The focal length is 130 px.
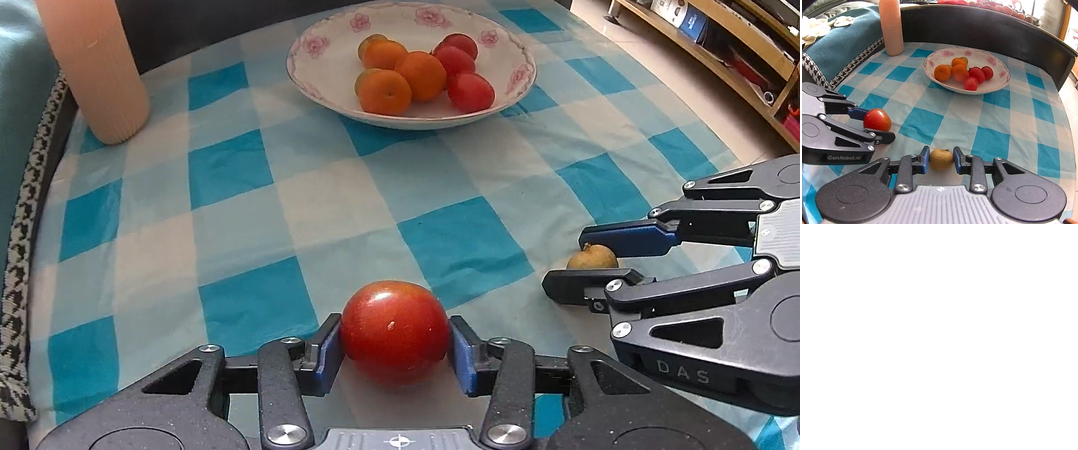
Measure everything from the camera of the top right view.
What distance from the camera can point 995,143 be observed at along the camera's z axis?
17.4 centimetres

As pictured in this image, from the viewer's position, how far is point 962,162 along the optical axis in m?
0.100

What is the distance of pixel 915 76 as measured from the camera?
10.66 inches

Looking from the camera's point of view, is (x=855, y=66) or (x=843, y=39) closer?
(x=843, y=39)

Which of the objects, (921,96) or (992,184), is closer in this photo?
(992,184)

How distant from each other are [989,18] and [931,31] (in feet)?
0.623

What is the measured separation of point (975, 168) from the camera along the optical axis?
78mm

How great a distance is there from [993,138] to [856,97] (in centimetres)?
27.8

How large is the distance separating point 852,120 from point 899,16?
0.291 meters

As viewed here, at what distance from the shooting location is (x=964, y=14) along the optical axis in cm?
26.6

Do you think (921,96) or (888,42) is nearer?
(921,96)

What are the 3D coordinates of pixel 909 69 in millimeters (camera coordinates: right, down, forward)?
(-76, -124, 291)

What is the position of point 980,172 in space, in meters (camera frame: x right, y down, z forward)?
(0.025, 0.033, 0.073)

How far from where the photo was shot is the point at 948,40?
35.7 centimetres

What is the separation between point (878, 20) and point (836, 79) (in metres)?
0.234

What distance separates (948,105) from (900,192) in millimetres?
178

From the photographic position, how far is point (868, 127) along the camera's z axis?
153 millimetres

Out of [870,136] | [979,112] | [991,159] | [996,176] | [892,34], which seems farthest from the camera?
[892,34]

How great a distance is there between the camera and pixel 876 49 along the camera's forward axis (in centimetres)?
34.8

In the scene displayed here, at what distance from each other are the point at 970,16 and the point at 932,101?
0.907 feet

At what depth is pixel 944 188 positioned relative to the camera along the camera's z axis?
5.7cm

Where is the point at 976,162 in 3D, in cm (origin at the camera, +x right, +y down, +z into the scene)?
(2.6, 3.1, 8.8)

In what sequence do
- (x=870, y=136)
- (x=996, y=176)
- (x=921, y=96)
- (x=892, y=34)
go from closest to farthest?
(x=996, y=176) → (x=870, y=136) → (x=921, y=96) → (x=892, y=34)
